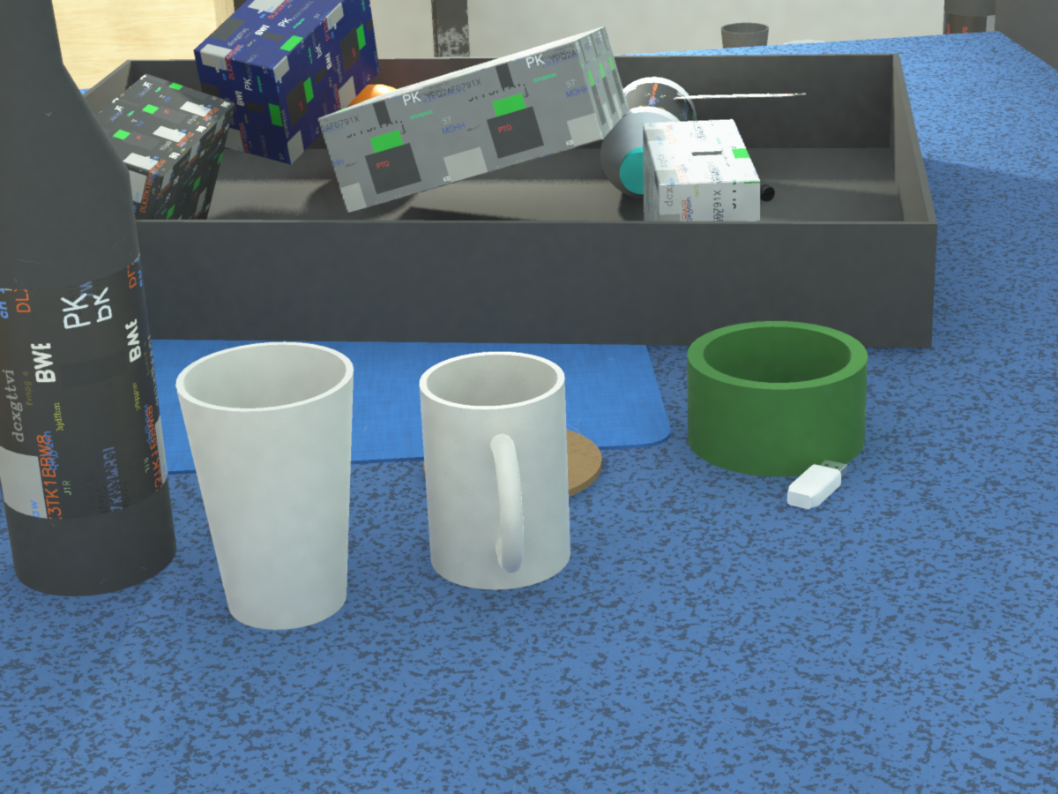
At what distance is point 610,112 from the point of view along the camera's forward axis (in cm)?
123.4

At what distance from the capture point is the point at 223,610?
2.832 ft

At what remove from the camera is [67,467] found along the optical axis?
0.853 meters

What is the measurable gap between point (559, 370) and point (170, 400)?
299 mm

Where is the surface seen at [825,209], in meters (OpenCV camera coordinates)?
(0.207, -0.130, 1.335)

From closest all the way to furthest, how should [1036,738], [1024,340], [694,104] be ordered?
[1036,738] → [1024,340] → [694,104]

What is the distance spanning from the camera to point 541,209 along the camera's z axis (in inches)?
53.51

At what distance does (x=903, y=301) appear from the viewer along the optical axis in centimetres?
109.8

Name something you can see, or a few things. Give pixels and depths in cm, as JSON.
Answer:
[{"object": "mug", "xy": [495, 468], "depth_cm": 82.2}, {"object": "box", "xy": [287, 70], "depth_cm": 131.8}]

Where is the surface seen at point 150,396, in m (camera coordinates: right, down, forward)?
(-0.172, 0.000, 0.873)

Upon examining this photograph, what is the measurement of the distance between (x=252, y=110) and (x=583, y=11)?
2698mm

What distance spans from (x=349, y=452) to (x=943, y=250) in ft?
1.863

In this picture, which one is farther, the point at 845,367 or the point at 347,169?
the point at 347,169

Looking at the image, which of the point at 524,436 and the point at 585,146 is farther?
the point at 585,146

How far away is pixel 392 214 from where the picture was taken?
4.465 ft

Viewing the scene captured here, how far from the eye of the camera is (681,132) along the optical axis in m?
1.264

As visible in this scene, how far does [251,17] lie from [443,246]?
0.328 metres

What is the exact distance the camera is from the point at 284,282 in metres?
1.140
